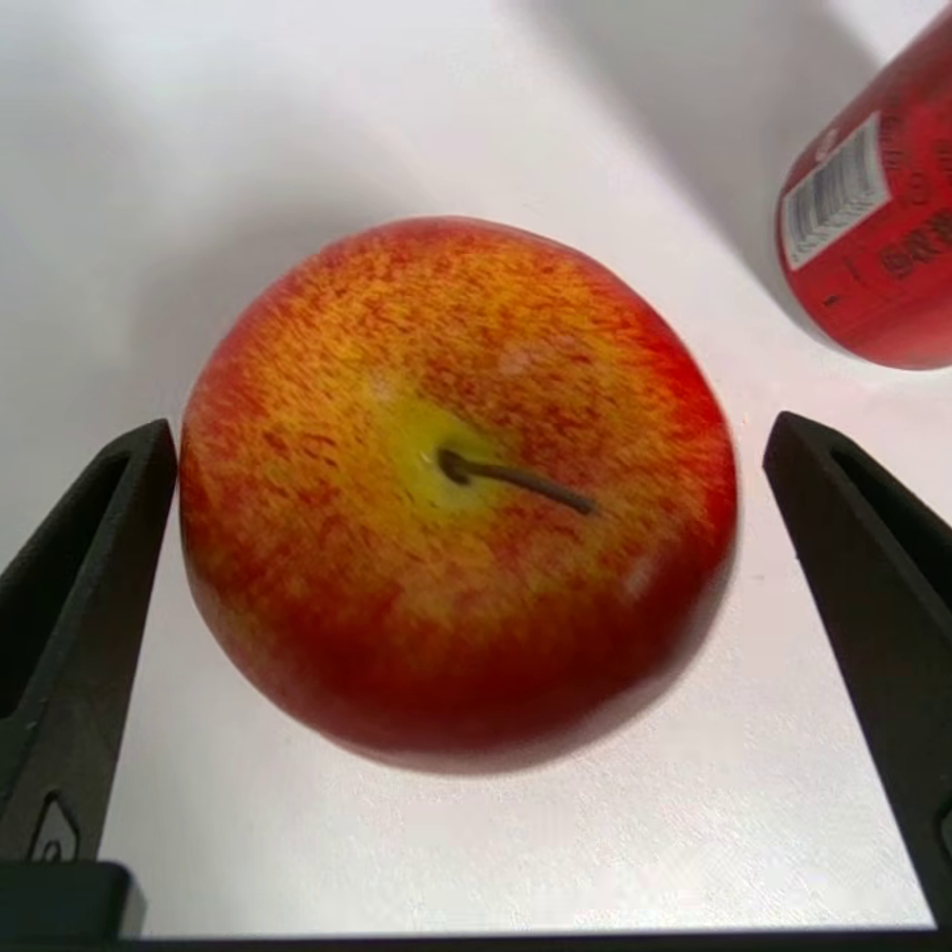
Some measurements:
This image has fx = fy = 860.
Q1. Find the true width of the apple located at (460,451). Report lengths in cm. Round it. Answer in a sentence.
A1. Side to side, the width of the apple located at (460,451) is about 7 centimetres.

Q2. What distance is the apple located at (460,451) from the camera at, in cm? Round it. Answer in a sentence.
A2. Measured from the camera, the apple located at (460,451) is 11 centimetres away.

